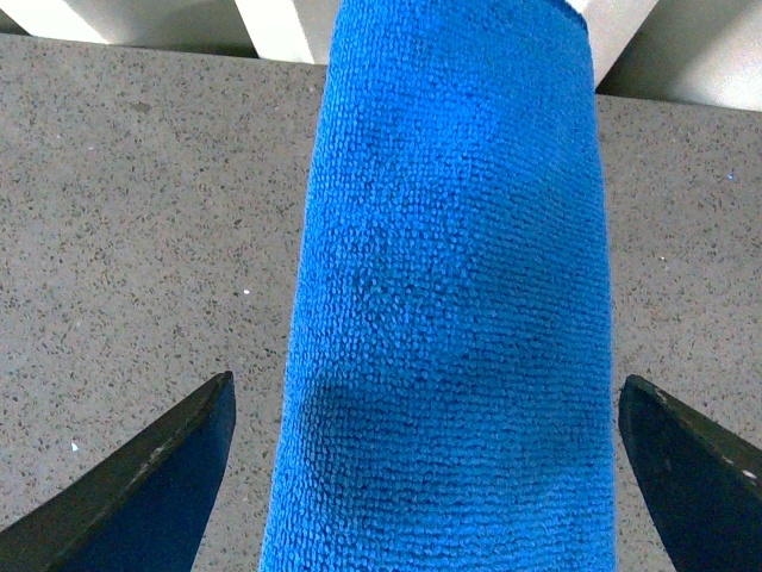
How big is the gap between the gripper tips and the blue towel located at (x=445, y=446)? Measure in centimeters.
about 1.2 centimeters
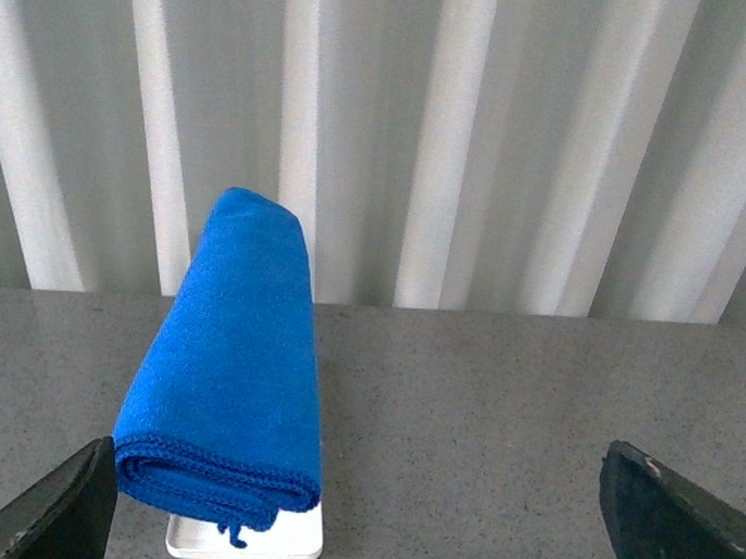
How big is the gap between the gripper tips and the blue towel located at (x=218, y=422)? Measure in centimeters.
about 20.5 centimeters
